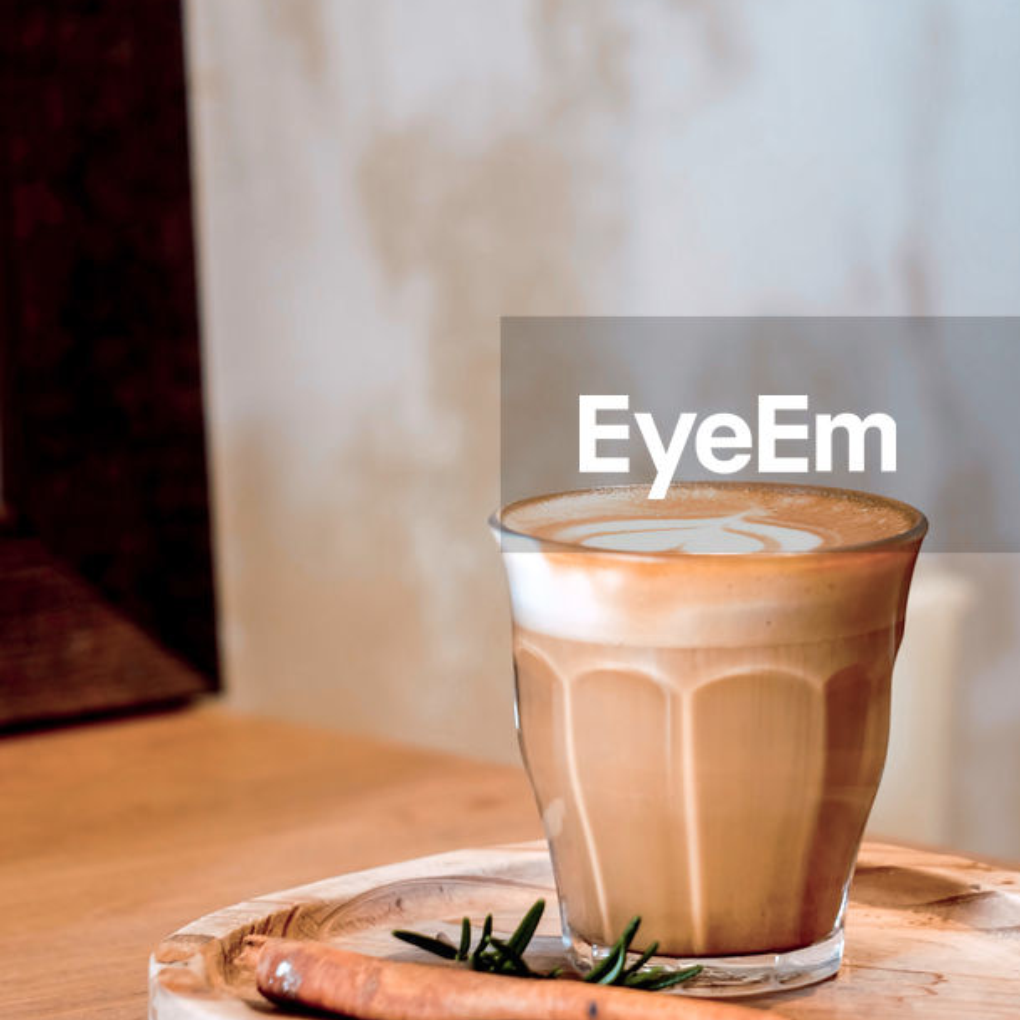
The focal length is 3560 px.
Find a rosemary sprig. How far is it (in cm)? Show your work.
Location: (525, 937)
Edges: (394, 937), (697, 972)
Apparent size = √((697 − 394)² + (972 − 937)²) = 305 px
True size ≈ 6.1 cm
Depth = focal length × true size ÷ apparent size = 3560 × 6.1 ÷ 305 = 71.2 cm
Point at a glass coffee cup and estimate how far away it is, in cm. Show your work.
Location: (707, 714)
Edges: (702, 481), (710, 987)
Apparent size = √((710 − 702)² + (987 − 481)²) = 506 px
True size ≈ 10.0 cm
Depth = focal length × true size ÷ apparent size = 3560 × 10.0 ÷ 506 = 70.4 cm
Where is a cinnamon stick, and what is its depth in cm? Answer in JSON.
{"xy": [503, 1002], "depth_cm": 66.8}
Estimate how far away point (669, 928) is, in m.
0.709
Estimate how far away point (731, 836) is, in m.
0.702
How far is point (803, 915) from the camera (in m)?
0.711
